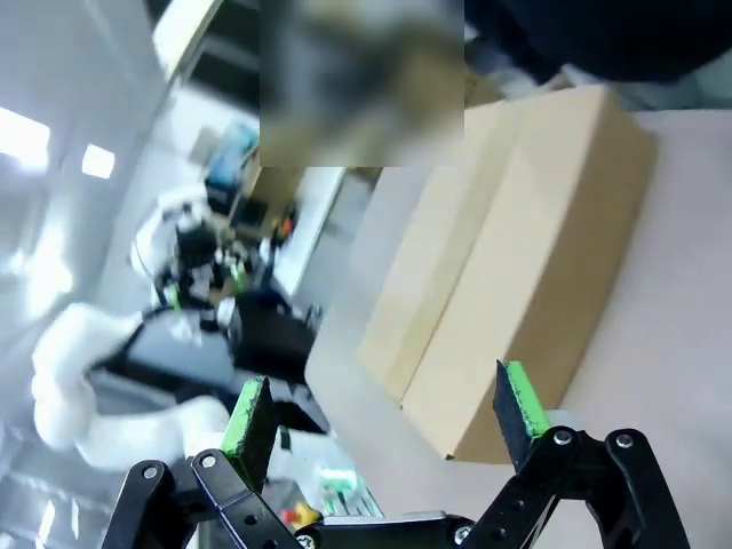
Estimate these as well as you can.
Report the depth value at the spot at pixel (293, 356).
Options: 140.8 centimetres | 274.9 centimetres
274.9 centimetres
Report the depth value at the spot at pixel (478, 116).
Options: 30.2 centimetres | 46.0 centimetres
46.0 centimetres
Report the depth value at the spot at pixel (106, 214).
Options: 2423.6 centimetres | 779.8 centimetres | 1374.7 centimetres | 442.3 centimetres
442.3 centimetres
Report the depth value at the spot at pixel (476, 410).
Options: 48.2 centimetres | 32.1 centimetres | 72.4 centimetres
32.1 centimetres
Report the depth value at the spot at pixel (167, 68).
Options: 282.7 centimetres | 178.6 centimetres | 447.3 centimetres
447.3 centimetres
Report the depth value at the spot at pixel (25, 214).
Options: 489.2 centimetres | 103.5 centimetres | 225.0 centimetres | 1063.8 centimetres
225.0 centimetres
